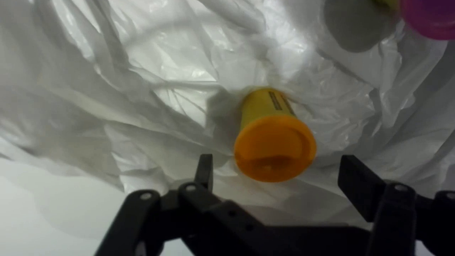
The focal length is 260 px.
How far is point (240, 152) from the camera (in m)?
0.16
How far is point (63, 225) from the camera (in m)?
0.29
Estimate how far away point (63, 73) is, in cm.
15.9
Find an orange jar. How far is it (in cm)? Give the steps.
Position in the image: (274, 137)
Opposite edges: (236, 162), (296, 117)
Size in pixels = sqrt((296 - 236)^2 + (162 - 117)^2) = 75 px
Physical size ≈ 4.7 cm
Depth = focal length * physical size / size in pixels = 260 * 4.7 / 75 = 16.3 cm
